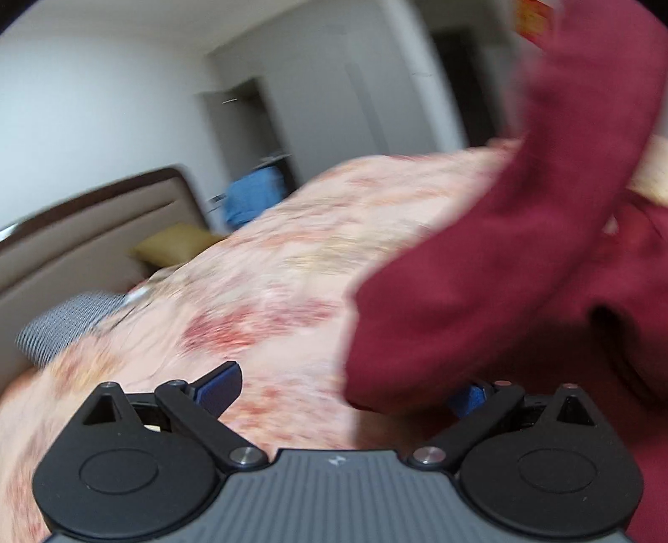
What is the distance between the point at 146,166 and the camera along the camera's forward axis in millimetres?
1820

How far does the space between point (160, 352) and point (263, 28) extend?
3.214m

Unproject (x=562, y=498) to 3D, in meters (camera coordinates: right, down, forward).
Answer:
(0.043, 0.042, 0.035)

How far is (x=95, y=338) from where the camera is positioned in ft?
1.463

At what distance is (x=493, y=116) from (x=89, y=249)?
449.2 centimetres

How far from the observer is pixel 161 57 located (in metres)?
1.984

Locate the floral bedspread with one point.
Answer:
(271, 271)

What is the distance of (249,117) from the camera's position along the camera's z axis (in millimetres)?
3073

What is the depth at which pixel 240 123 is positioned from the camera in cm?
292.6

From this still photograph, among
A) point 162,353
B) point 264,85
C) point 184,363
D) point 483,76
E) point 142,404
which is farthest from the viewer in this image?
point 483,76

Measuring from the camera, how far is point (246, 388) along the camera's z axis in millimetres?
203

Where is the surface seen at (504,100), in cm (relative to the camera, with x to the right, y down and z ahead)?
(216.4, -222.8, 314.7)

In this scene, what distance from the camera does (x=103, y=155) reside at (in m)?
1.488

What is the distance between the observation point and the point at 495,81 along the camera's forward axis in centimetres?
310.5

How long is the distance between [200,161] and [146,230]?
1.109 meters

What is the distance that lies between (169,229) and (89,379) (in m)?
1.400

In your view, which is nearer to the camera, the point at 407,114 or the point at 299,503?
the point at 299,503

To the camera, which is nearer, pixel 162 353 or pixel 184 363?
pixel 184 363
